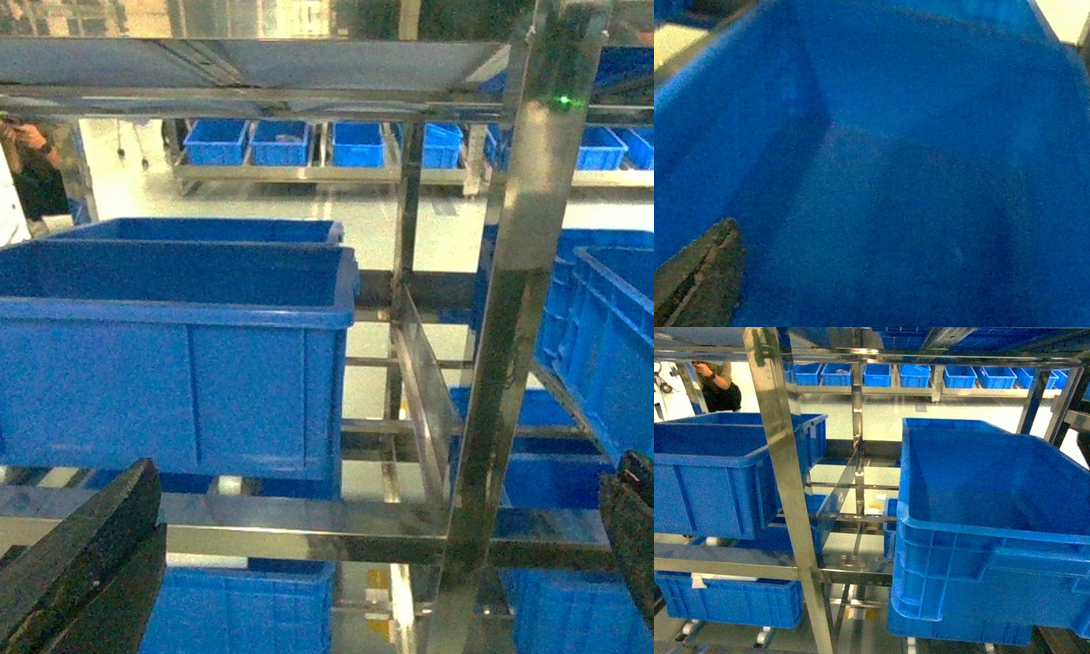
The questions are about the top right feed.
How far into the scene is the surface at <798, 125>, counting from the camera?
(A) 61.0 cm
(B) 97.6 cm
A
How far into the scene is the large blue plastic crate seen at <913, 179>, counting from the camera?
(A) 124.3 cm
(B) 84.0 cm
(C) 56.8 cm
C
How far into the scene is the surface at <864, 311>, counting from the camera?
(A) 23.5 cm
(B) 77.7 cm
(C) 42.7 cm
C
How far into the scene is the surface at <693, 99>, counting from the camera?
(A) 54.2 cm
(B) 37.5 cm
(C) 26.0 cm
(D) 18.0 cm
B
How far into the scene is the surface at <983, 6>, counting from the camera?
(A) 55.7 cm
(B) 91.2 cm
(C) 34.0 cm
B
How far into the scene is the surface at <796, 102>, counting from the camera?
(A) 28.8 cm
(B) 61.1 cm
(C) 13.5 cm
B
